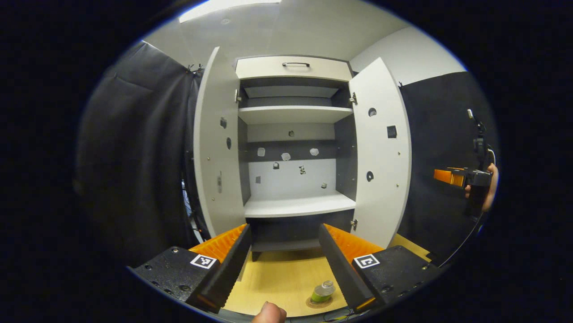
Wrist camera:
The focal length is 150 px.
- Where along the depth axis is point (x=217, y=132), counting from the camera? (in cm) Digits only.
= 31.0
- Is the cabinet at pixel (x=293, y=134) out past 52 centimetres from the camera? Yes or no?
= yes
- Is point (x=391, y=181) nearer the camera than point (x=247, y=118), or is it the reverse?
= point (x=391, y=181)
